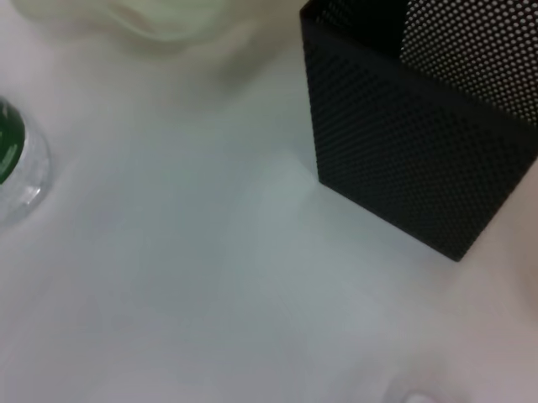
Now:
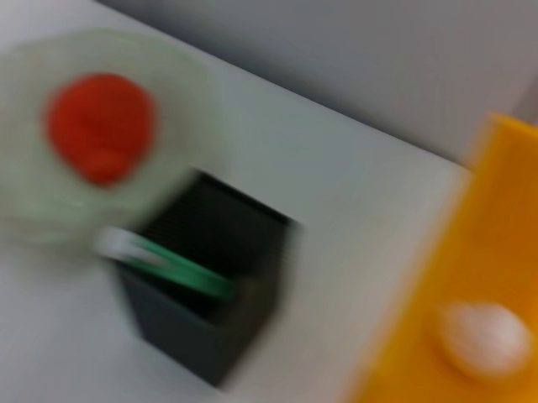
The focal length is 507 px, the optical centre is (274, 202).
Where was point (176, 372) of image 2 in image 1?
[393, 232]
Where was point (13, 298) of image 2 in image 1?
[157, 131]
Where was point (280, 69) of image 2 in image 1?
out of view
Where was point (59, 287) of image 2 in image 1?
[214, 116]
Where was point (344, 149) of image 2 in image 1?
out of view
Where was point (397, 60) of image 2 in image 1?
out of view
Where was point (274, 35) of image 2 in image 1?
out of view
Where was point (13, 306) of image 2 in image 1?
[158, 142]
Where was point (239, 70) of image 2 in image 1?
out of view
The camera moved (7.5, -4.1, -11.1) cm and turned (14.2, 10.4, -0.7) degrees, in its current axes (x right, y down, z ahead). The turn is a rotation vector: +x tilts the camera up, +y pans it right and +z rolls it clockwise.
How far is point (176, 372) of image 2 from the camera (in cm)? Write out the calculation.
In image 1: (393, 232)
Lens distortion: small
With the camera's turn undone = (393, 232) rotated by (-14.2, -10.4, 0.7) degrees = (301, 361)
Shift in x = 301 - 176 = 125 px
Pixels from centre = 301 - 274 = 27 px
Depth = (focal length · move right - pixels from centre · move ahead) / shift = (507 · 7.5 - 27 · (-11.1)) / 125 = (3802.5 - (-299.7)) / 125 = 4102.2 / 125 = 32.8 cm
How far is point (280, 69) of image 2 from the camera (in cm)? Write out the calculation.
In image 1: out of view, so can't triangulate
Depth by eye ≈ 52.5 cm
